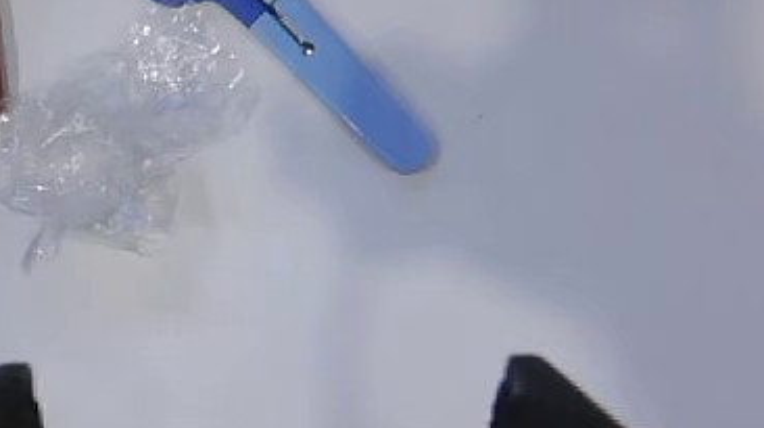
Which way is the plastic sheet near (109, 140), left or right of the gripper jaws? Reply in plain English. Looks like left.
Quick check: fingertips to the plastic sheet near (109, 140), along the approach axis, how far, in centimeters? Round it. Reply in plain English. Around 20 cm to go.
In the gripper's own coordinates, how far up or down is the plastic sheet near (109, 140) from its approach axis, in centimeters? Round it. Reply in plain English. Go 5 cm down.
